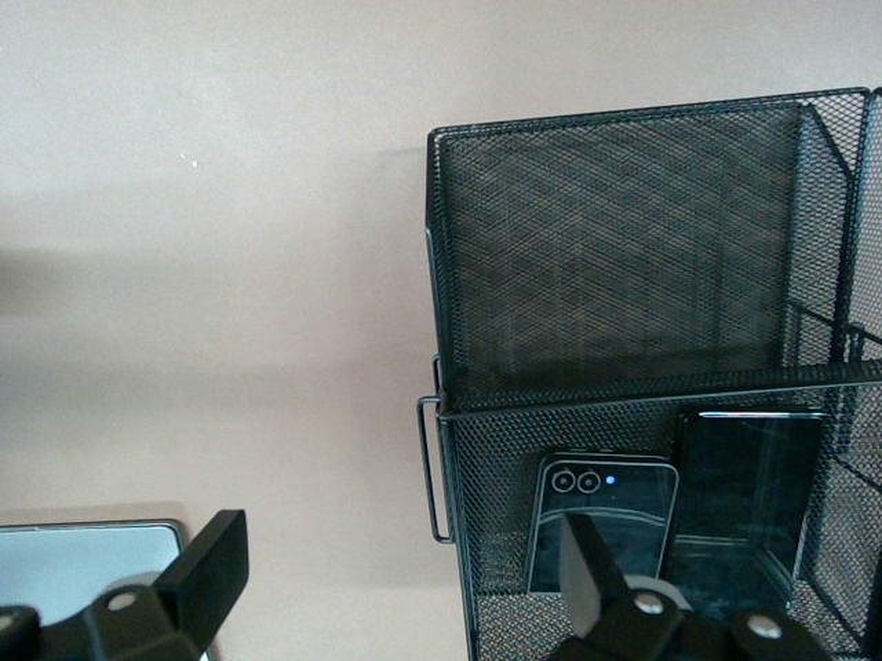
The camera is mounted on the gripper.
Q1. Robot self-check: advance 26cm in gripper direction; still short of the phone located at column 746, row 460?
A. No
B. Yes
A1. A

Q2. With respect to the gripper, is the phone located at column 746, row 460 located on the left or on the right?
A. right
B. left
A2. A

